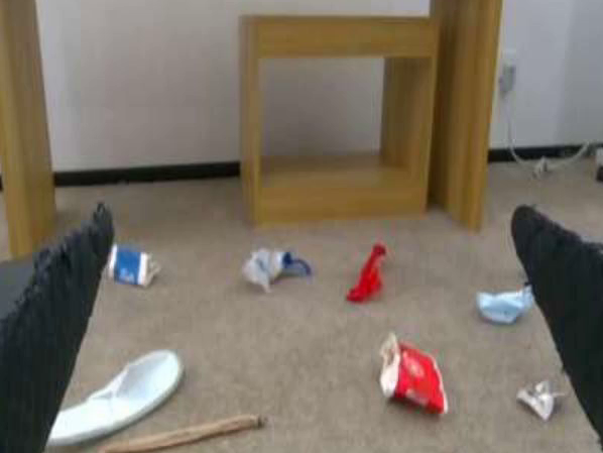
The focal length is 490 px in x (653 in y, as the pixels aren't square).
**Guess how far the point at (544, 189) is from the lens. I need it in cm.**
The point at (544, 189) sits about 190.2 centimeters away.

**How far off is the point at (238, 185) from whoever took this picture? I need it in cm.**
Its depth is about 184.3 centimeters.

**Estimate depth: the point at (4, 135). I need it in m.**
About 1.150 meters from the camera.

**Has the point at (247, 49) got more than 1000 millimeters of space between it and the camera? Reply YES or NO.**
YES

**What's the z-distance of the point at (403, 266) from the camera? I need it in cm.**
About 129.6 centimeters from the camera.

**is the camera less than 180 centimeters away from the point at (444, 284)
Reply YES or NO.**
YES

